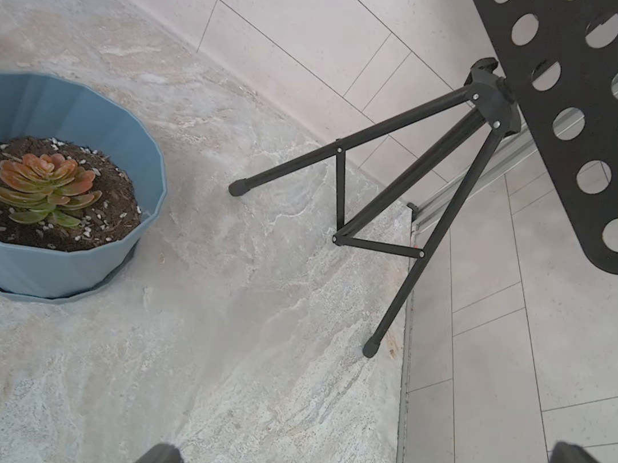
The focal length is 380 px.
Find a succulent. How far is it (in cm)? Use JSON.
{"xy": [49, 182], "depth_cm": 29.0}
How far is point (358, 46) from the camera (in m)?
0.553
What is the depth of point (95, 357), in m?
0.336
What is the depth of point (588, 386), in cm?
39.0
